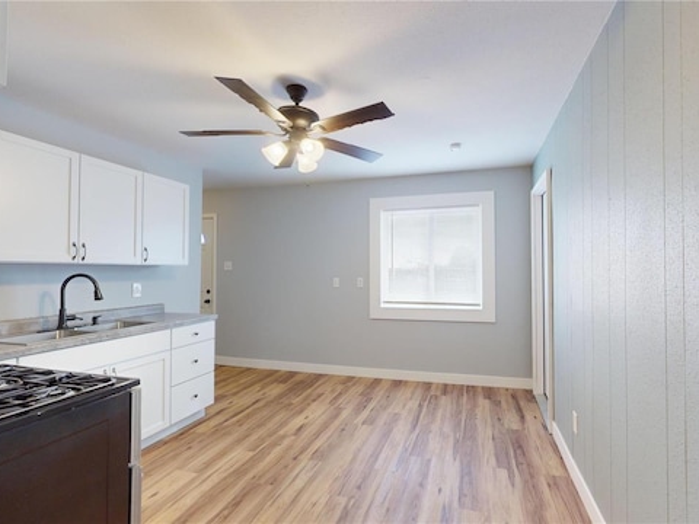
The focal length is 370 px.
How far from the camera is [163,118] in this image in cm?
273

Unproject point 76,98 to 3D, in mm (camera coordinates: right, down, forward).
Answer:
(-1675, -1020, 2476)

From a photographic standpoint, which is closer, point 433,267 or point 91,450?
point 91,450

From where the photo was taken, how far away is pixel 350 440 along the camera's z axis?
2.74 m

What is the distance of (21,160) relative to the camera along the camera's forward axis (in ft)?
7.63

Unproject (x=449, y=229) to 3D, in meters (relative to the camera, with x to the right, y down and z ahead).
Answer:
(1.16, -0.38, 4.12)

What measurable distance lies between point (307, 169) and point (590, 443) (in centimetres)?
217

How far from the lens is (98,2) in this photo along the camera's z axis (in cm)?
158

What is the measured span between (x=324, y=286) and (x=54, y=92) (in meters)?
2.94

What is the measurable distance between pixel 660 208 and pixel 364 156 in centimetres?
171

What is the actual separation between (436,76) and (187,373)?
2757mm

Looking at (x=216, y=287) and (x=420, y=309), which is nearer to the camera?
(x=420, y=309)

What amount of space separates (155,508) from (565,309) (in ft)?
8.62

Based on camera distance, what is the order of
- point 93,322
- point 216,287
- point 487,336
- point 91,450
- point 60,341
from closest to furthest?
point 91,450 → point 60,341 → point 93,322 → point 487,336 → point 216,287

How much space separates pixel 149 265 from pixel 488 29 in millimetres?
3121

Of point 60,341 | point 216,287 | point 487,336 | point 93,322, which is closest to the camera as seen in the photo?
point 60,341

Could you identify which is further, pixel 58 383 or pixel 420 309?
pixel 420 309

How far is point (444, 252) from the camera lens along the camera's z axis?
4136 millimetres

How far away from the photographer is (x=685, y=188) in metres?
0.92

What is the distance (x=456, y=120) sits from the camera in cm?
255

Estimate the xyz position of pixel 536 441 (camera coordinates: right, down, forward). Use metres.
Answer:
(1.37, 1.31, 2.55)

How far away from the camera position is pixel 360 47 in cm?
176

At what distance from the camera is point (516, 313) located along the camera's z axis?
374 cm
